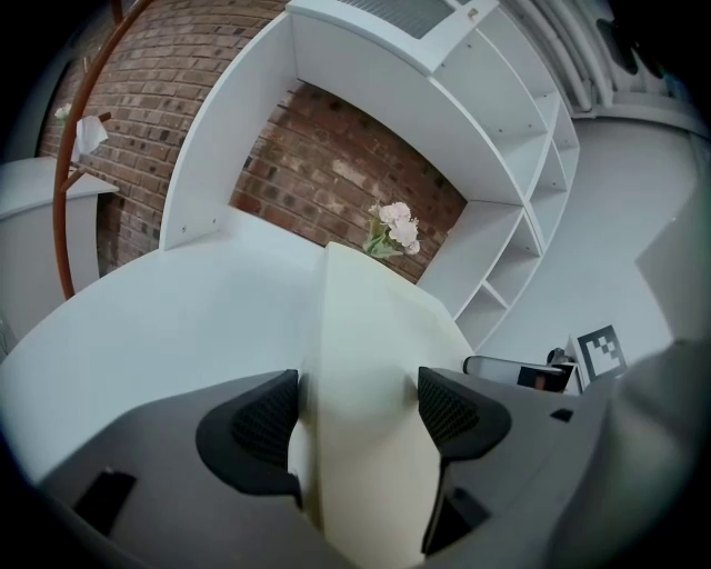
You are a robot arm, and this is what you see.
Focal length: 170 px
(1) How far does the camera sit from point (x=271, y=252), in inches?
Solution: Maybe 18.3 inches.
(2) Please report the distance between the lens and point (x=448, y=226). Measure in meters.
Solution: 0.643 meters, roughly.
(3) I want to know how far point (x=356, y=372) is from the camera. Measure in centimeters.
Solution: About 8.7 centimeters from the camera.
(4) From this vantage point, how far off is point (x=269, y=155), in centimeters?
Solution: It's about 40.6 centimeters away.
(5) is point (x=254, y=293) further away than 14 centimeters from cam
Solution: yep
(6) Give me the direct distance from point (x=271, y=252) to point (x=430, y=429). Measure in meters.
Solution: About 0.522 meters.
